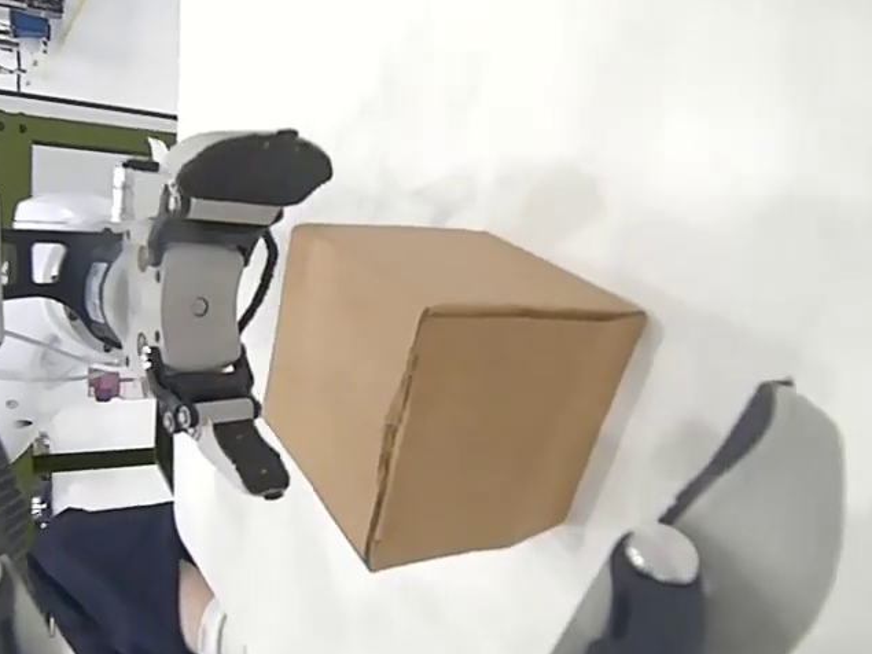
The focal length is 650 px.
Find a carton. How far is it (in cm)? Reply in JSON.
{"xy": [440, 384], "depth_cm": 17.3}
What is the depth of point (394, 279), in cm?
17.7
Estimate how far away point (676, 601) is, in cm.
6.9
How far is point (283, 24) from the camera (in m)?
0.407
